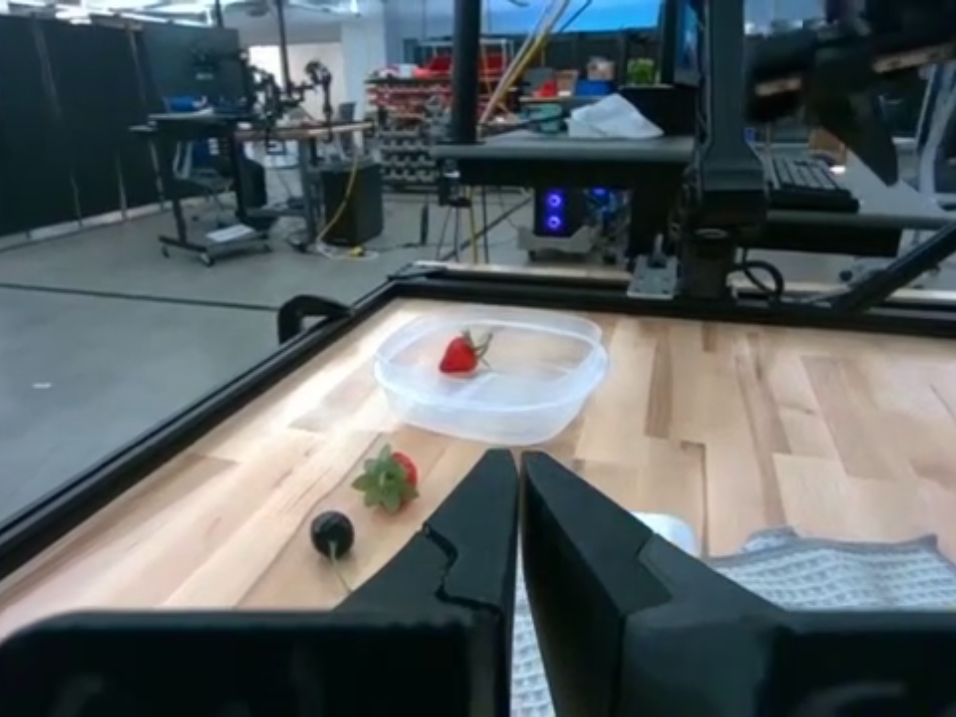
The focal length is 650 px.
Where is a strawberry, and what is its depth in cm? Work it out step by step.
Location: (387, 480)
Edges: (364, 496), (413, 462)
Size in pixels = sqrt((413 - 364)**2 + (496 - 462)**2) = 60 px
Real size ~ 3.7 cm
Depth = focal length * real size / size in pixels = 650 * 3.7 / 60 = 40.1 cm
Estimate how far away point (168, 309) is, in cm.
309.9
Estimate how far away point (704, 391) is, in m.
0.543
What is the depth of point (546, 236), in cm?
346.0
